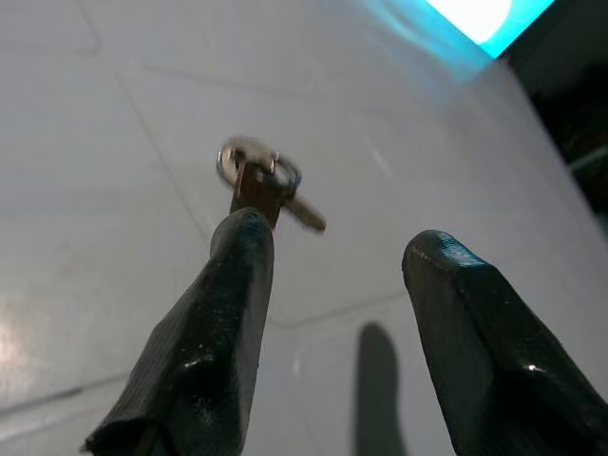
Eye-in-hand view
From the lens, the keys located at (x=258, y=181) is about 0.14 m away.
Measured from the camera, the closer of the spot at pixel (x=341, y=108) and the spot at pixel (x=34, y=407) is the spot at pixel (x=34, y=407).
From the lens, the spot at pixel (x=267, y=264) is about 0.10 m away.
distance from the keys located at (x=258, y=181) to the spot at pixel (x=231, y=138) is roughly 0.02 m
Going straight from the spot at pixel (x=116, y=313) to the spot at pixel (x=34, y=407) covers 0.02 m.
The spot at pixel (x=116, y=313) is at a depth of 0.09 m.
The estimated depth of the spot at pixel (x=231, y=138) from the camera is 0.14 m.
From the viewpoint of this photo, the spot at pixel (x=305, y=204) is 0.14 m away.
